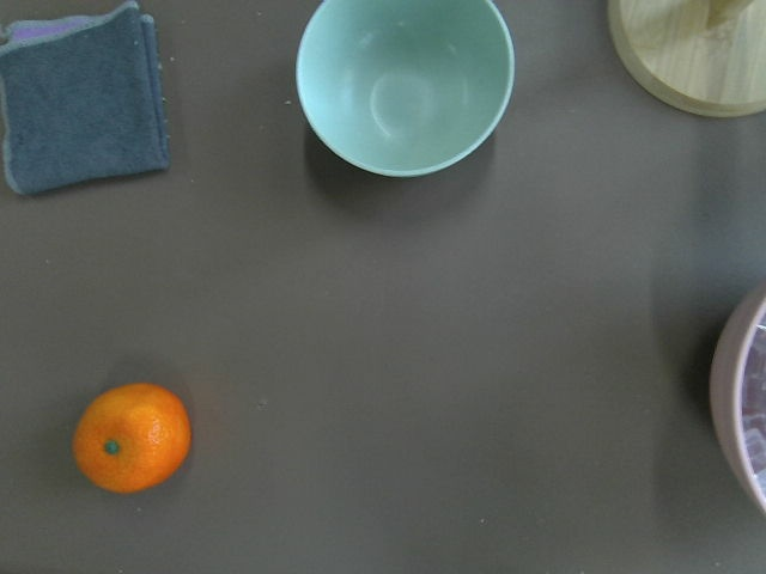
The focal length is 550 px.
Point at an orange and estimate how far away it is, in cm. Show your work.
Position in the image: (132, 441)
Edges: (115, 388), (148, 486)
Size in pixels = √((148 - 115)² + (486 - 388)²) = 103 px
Real size ≈ 6.8 cm
Distance = focal length × real size / size in pixels = 550 × 6.8 / 103 = 36.3 cm
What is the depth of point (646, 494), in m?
0.368
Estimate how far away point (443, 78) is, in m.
0.385
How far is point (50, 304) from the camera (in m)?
0.417
